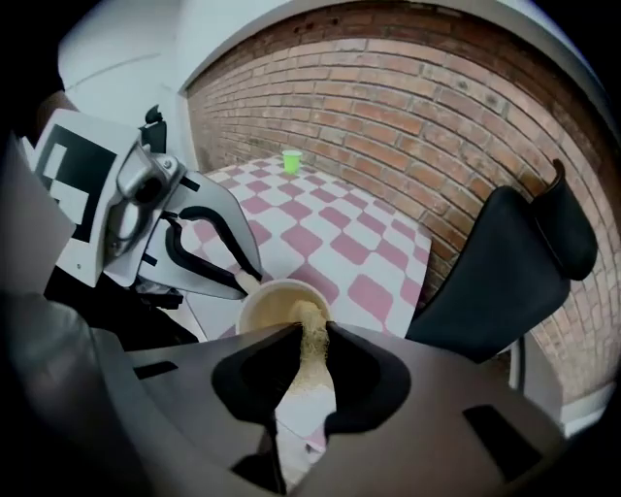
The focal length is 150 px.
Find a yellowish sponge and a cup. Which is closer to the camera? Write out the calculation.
Yellowish sponge: pixel (313, 354), depth ≈ 9.9 cm
Cup: pixel (276, 303), depth ≈ 13.3 cm
Compare the depths: 9.9 < 13.3
Closer to the camera: yellowish sponge
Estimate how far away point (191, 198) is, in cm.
9.2
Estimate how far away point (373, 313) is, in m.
0.235
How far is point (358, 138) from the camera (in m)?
0.435
